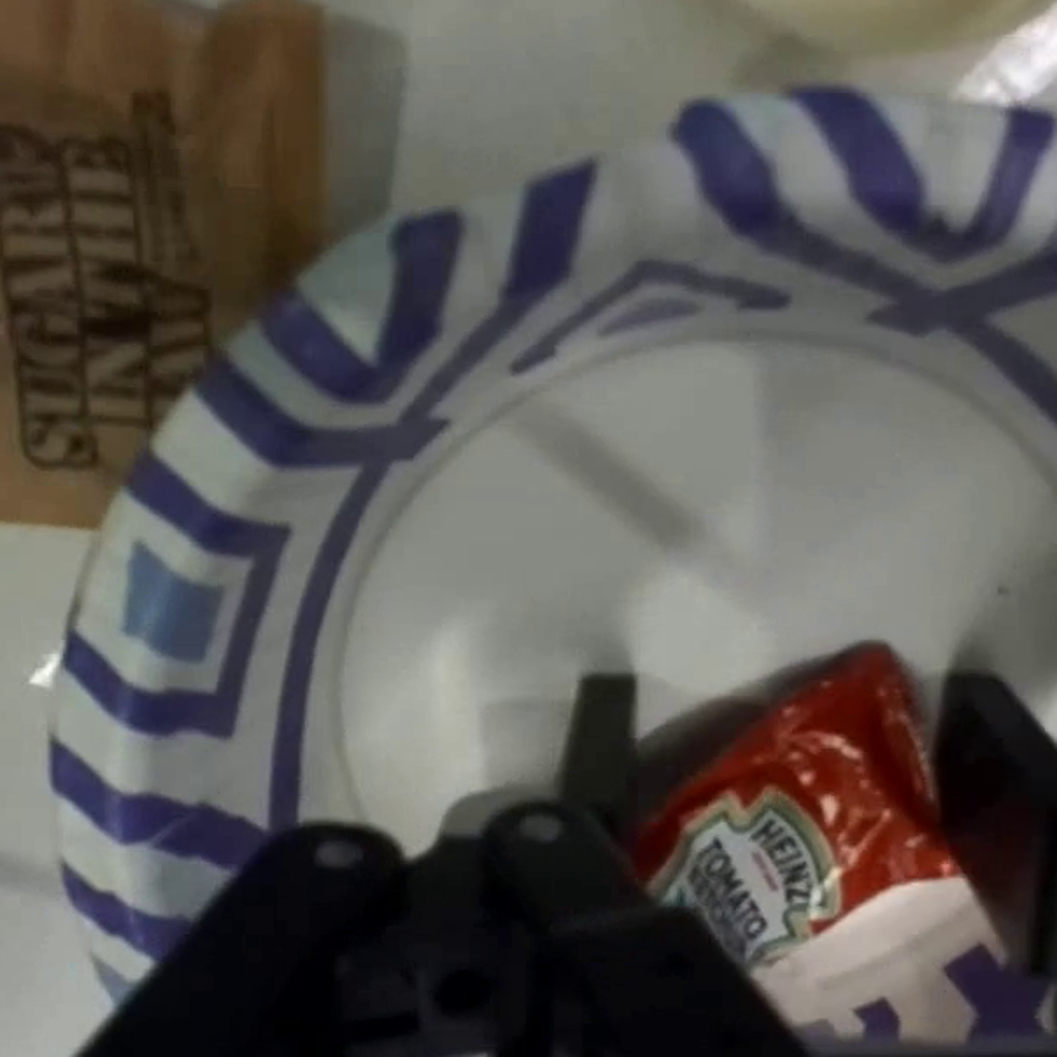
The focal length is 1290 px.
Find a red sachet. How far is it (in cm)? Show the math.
Position in the image: (791, 831)
Endpoints: (750, 729), (839, 918)
Span in pixels = √((839 − 750)² + (918 − 729)²) = 209 px
True span ≈ 2.8 cm
Depth = focal length × true span ÷ span in pixels = 1290 × 2.8 ÷ 209 = 17.3 cm
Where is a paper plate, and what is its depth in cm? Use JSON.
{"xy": [838, 379], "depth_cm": 15.7}
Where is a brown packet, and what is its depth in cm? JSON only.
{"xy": [90, 186], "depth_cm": 12.8}
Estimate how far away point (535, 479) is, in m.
0.16
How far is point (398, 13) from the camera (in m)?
0.13
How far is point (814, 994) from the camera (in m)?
0.19
